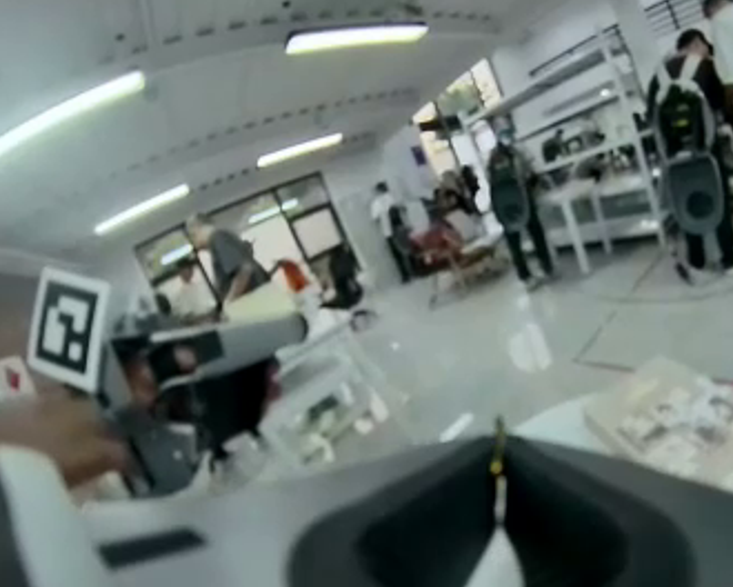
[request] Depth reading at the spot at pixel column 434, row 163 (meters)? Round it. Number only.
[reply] 5.7
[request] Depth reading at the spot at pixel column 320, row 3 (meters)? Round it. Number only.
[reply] 2.3
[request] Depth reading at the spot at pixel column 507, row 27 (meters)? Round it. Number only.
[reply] 3.0
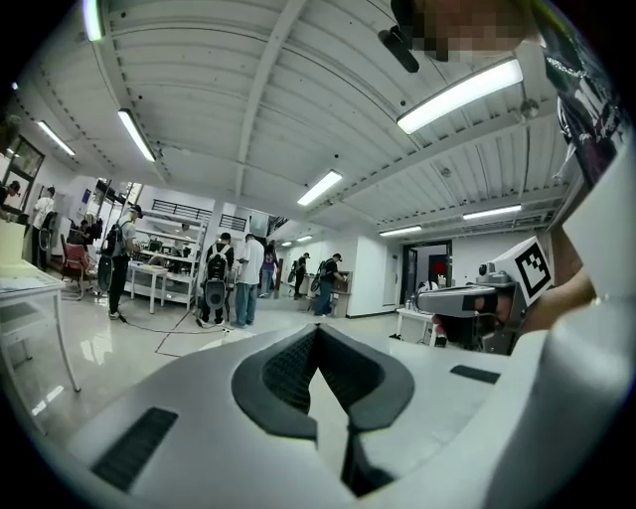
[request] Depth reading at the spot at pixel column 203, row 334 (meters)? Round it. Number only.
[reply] 1.7
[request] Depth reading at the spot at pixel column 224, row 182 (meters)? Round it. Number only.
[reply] 3.1
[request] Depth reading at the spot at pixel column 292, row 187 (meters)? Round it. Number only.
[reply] 3.1
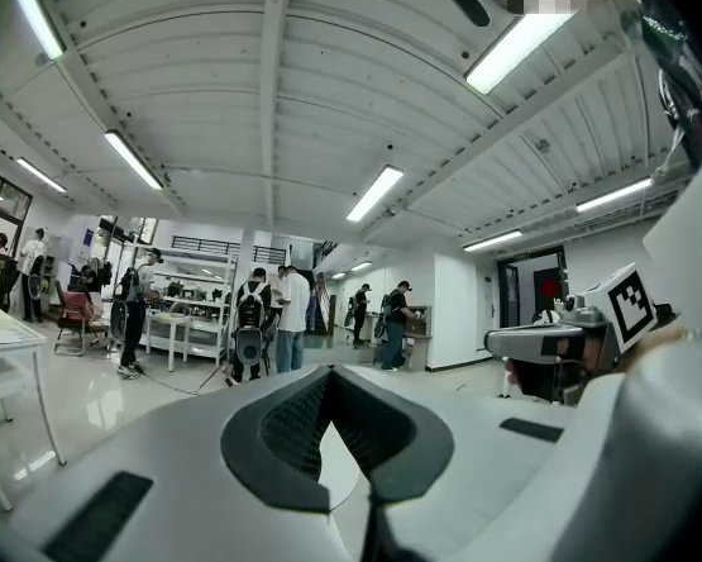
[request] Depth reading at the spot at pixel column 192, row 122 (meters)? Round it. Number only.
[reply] 1.2
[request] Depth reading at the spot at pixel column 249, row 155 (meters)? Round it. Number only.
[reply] 1.9
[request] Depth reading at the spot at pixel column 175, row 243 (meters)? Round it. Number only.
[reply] 5.6
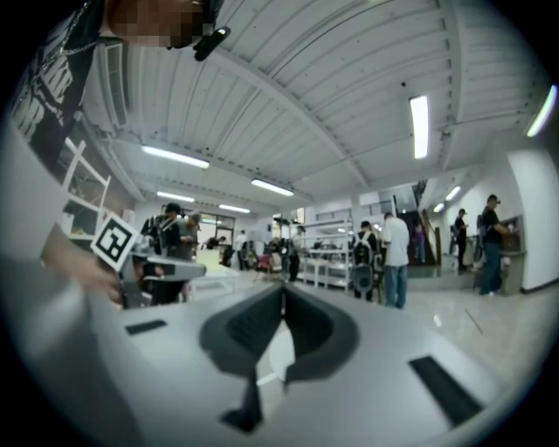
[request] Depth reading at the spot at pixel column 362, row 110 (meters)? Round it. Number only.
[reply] 1.3
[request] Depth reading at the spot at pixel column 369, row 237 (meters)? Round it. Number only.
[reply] 2.1
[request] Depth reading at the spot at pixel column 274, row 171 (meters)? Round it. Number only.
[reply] 3.1
